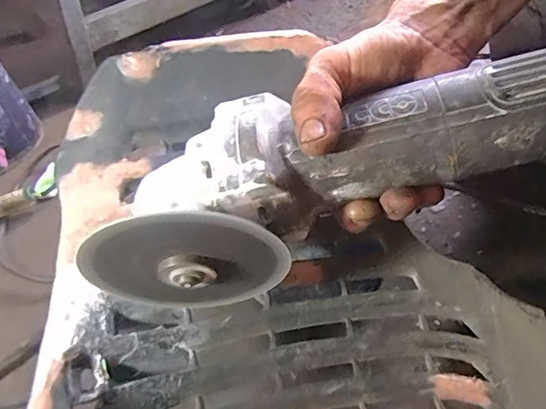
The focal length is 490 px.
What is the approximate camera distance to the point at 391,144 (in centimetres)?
23.6

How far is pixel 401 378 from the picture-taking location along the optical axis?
1.160 ft

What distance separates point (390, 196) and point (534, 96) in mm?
85

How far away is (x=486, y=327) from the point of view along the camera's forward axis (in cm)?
30.8

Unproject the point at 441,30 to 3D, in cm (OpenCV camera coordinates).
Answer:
(9.6, -9.9, 26.5)

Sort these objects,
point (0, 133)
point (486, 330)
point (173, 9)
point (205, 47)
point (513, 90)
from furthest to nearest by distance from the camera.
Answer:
point (173, 9) → point (0, 133) → point (205, 47) → point (486, 330) → point (513, 90)

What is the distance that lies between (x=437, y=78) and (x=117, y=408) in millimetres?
279

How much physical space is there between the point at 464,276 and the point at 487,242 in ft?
0.802

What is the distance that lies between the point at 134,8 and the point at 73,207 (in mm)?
575

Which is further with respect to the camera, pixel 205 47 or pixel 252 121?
pixel 205 47

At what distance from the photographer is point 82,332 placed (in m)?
0.332

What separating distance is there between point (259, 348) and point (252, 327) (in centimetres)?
1.6

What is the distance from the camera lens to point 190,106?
1.150ft

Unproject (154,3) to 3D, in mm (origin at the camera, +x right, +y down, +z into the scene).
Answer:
(-194, -337, 838)

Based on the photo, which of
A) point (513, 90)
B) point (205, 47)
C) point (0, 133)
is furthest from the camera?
point (0, 133)

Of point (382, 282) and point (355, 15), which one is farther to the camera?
point (355, 15)

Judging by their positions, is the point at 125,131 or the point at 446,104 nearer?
the point at 446,104

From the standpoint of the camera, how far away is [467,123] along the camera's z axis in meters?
0.225

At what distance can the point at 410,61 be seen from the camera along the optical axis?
0.846 ft

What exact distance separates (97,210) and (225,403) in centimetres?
15.7

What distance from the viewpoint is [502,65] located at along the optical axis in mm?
229

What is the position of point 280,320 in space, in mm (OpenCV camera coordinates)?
(8, 83, 367)

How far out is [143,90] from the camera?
34.6cm
